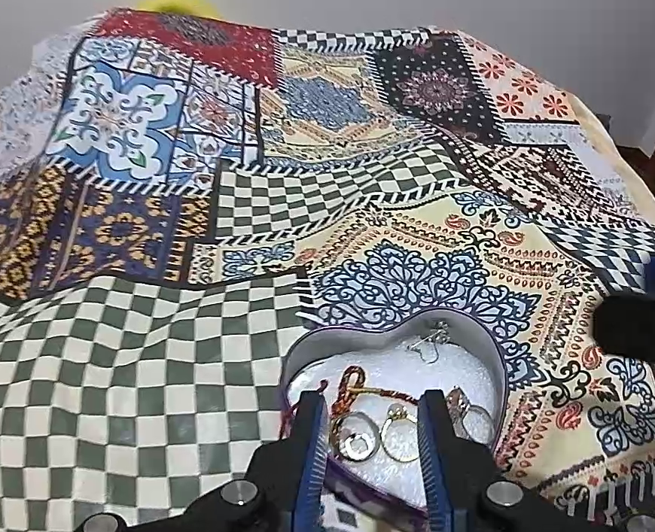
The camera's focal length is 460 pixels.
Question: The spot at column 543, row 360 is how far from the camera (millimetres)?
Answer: 214mm

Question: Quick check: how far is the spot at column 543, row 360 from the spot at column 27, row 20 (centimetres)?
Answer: 139cm

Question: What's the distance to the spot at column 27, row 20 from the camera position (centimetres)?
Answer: 93cm

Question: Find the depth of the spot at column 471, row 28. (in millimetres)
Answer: 1297mm

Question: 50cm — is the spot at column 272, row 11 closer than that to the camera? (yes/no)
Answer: No

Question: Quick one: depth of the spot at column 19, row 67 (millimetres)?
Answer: 1014mm

